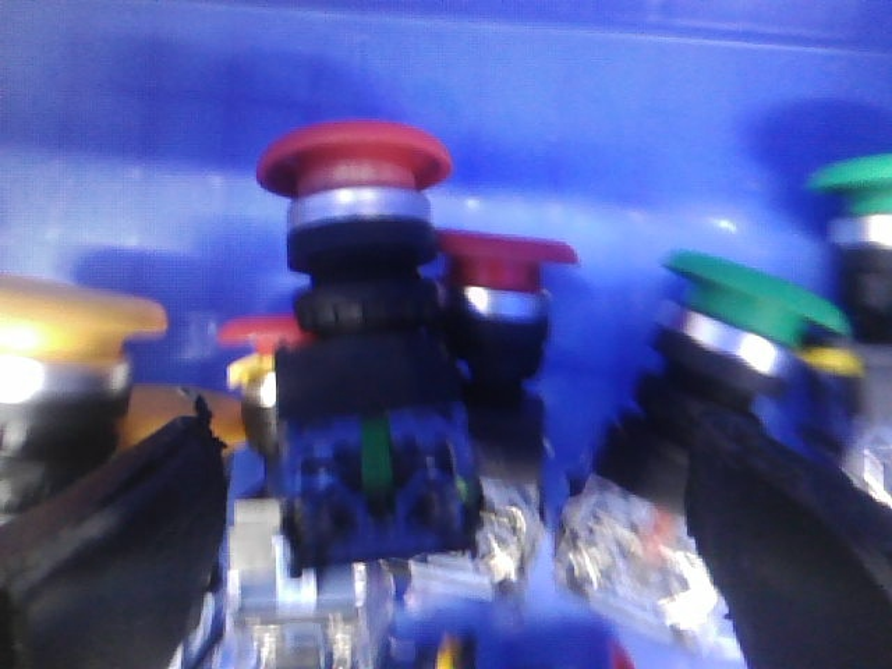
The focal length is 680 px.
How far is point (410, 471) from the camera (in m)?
0.113
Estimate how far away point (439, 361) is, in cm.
12.2
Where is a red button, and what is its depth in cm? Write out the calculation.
Pixel: (324, 156)
Edges: (260, 163), (448, 150)
Size in pixels = √((448 − 260)² + (163 − 150)²) = 188 px
Actual size ≈ 3.6 cm
Distance from the camera = focal length × actual size ÷ size in pixels = 680 × 3.6 ÷ 188 = 13.0 cm
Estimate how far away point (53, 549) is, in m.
0.069
